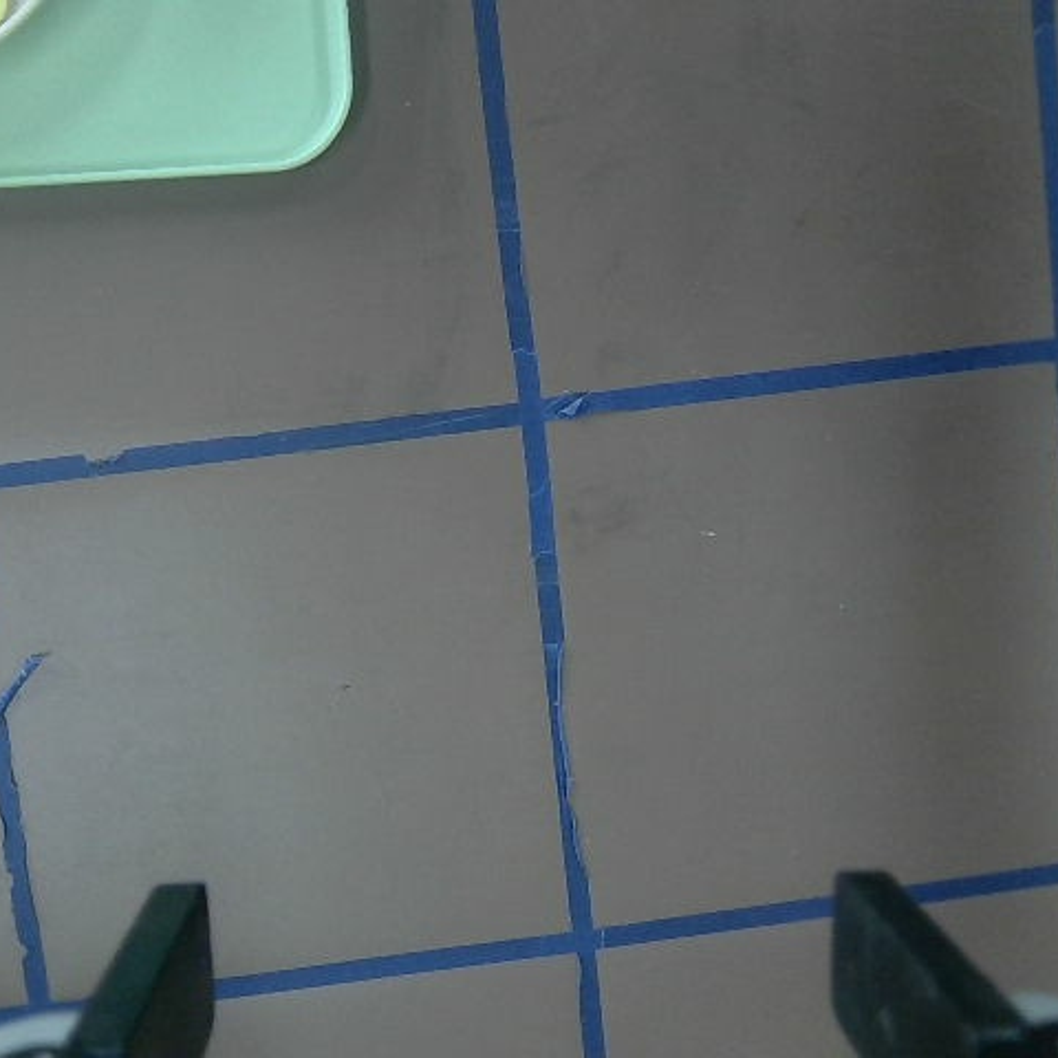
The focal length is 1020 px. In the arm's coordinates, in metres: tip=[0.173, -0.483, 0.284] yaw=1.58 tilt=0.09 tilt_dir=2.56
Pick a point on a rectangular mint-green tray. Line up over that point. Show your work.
Rectangular mint-green tray: at (109, 89)
Going straight down, the gripper lands at: (441, 645)
Offset right in the image ≈ -0.130 m
Offset up in the image ≈ 0.234 m
Image right, in the arm's axes = (cos(yaw), sin(yaw)) = (cos(1.58), sin(1.58)) = (-0.009, 1.000)
Image up, in the arm's axes = (-sin(yaw), cos(yaw)) = (-1.000, -0.009)
Move = offset right * image right + offset up * image up = -0.130 * (-0.009, 1.000) + 0.234 * (-1.000, -0.009) = (-0.233, -0.132) m
New position = tip + move = (0.173, -0.483) + (-0.233, -0.132) = (-0.060, -0.615) m
Distance to move = sqrt((-0.233)^2 + (-0.132)^2) = 0.268 m
Lined up already (within 0.02 m)? 0.268 >= 0.02, so no
